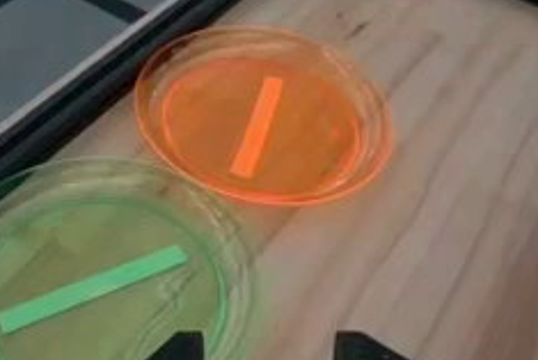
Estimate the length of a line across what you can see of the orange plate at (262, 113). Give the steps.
Real size ≈ 15.9 cm
Opposite edges: (138, 116), (388, 116)
Apparent size = 388 - 138 = 250 px
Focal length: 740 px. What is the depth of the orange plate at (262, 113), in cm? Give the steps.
Depth = focal length × real size / apparent size = 740 × 15.9 / 250 = 47.1 cm
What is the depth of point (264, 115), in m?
0.462
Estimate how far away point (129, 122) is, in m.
0.445
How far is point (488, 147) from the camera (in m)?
0.472
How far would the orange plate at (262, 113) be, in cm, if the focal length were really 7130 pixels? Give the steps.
Depth = focal length × real size / apparent size = 7130 × 15.9 / 250 = 453.5 cm
